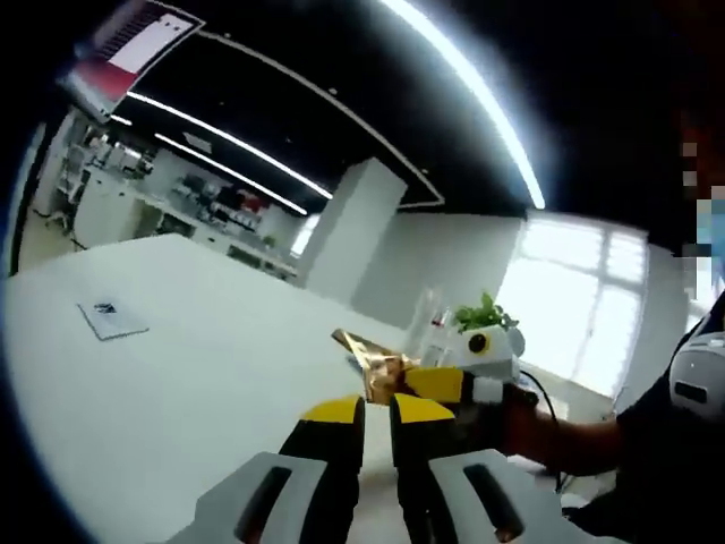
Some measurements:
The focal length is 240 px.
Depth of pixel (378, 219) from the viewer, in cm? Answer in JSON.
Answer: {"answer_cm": 315}
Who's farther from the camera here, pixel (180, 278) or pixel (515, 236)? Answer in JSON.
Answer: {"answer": "pixel (515, 236)"}
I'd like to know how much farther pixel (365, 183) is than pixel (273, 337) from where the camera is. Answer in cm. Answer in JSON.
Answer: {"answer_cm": 259}
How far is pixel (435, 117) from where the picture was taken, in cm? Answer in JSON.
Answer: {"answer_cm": 201}
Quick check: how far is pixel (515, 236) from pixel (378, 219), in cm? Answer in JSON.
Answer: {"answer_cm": 183}
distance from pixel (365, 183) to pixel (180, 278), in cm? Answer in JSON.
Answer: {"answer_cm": 293}
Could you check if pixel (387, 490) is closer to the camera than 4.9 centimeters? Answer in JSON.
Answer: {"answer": false}
